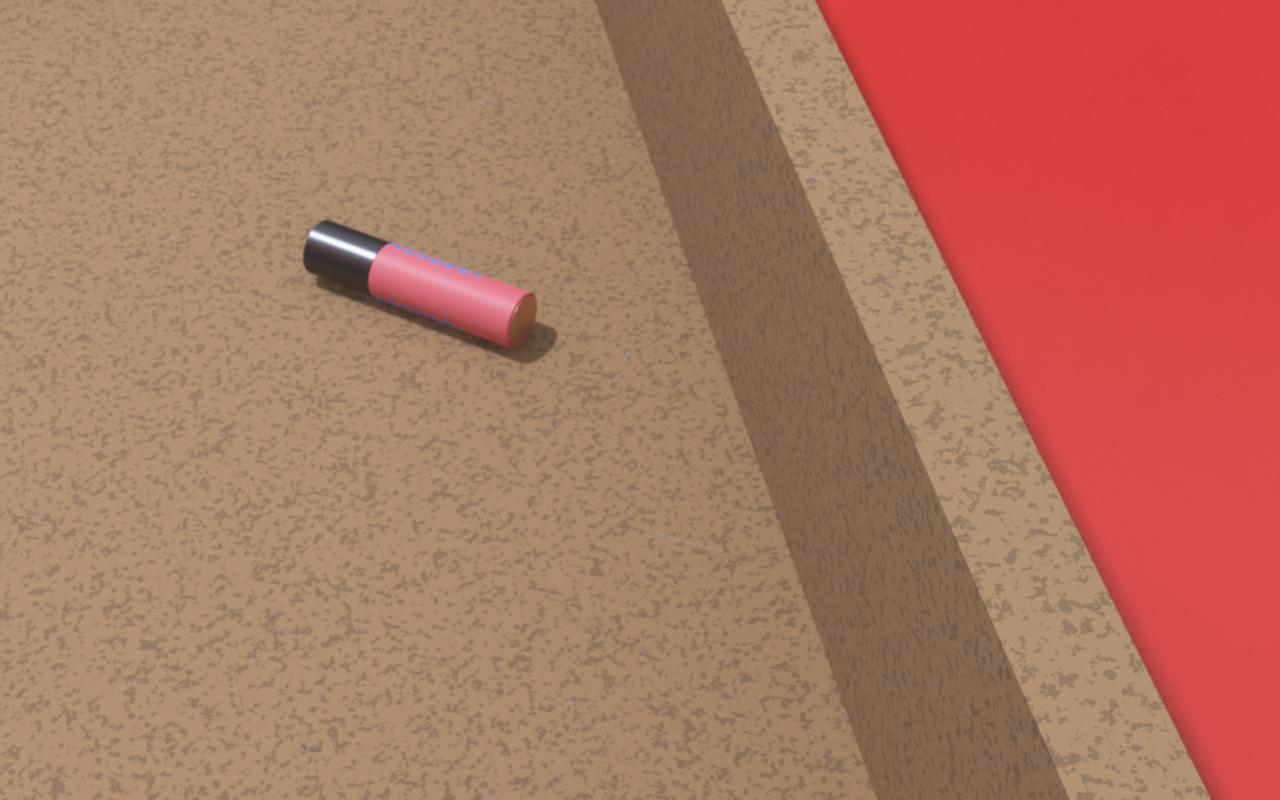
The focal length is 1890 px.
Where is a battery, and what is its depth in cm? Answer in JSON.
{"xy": [420, 283], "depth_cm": 33.5}
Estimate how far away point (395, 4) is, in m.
0.412
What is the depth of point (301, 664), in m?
0.289
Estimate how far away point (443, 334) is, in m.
0.340
